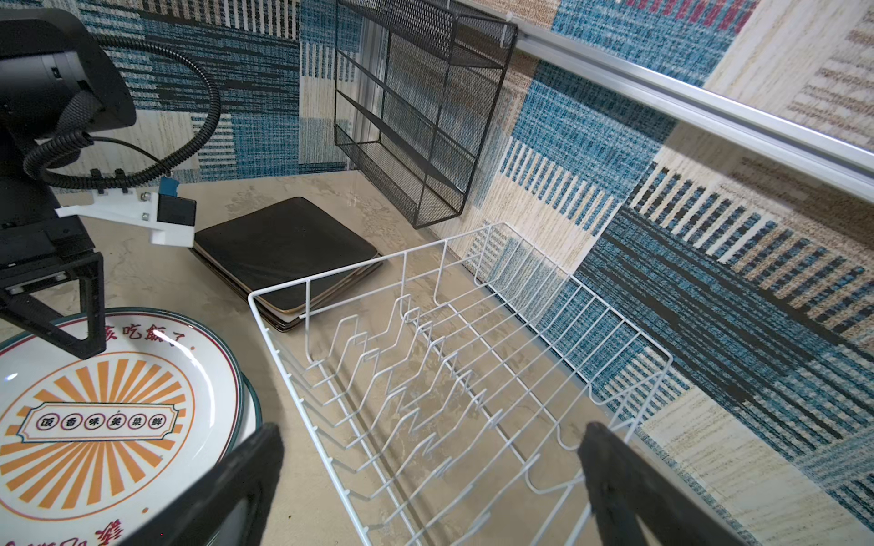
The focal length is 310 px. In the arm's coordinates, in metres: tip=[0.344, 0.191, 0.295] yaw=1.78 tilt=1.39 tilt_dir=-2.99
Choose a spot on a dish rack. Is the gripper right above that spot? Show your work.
Dish rack: pixel (450, 376)
Where the gripper would land: below the picture
Error right in the picture: about 0.112 m
Error up in the picture: about 0.221 m
Picture right, in the arm's axes = (cos(yaw), sin(yaw)) = (cos(1.78), sin(1.78)) = (-0.208, 0.978)
Picture up, in the arm's axes = (-sin(yaw), cos(yaw)) = (-0.978, -0.208)
Move = error right * picture right + error up * picture up = 0.112 * (-0.208, 0.978) + 0.221 * (-0.978, -0.208) = (-0.239, 0.064) m
New position = tip + move = (0.344, 0.191) + (-0.239, 0.064) = (0.105, 0.255) m
Length of the move = sqrt((-0.239)^2 + 0.064^2) = 0.247 m
Lined up (within 0.02 m)? 0.247 >= 0.02, so no
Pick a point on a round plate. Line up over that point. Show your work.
Round plate: pixel (119, 423)
Where the gripper would land: below the picture
Error right in the picture: about -0.221 m
Error up in the picture: about 0.102 m
Picture right, in the arm's axes = (cos(yaw), sin(yaw)) = (cos(1.78), sin(1.78)) = (-0.208, 0.978)
Picture up, in the arm's axes = (-sin(yaw), cos(yaw)) = (-0.978, -0.208)
Move = error right * picture right + error up * picture up = -0.221 * (-0.208, 0.978) + 0.102 * (-0.978, -0.208) = (-0.054, -0.237) m
New position = tip + move = (0.344, 0.191) + (-0.054, -0.237) = (0.290, -0.046) m
Length of the move = sqrt((-0.054)^2 + (-0.237)^2) = 0.243 m
Lined up already (within 0.02 m)? 0.243 >= 0.02, so no
